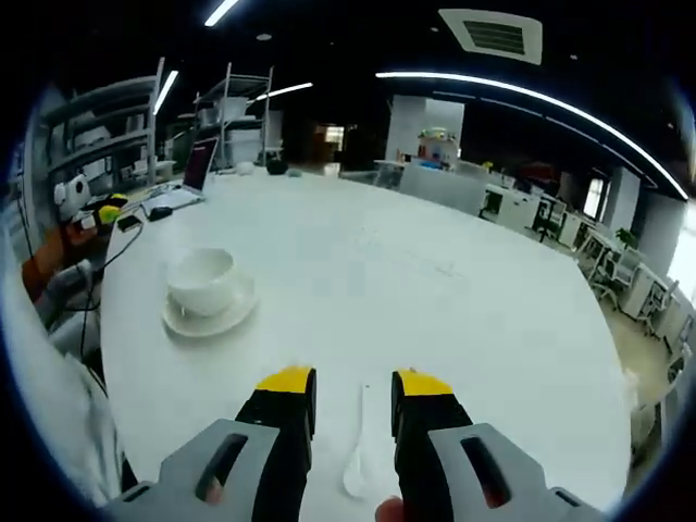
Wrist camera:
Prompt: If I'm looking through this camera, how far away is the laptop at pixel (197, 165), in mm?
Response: 762mm

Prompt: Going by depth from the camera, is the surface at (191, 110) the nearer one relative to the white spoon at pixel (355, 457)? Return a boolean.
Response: False

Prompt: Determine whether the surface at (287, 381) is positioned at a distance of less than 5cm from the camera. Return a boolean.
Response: False

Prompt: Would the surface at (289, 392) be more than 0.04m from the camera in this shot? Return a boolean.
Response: True

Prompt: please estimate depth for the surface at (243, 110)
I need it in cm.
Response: 222.0cm

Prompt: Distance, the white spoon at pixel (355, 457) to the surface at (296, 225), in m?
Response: 0.526m

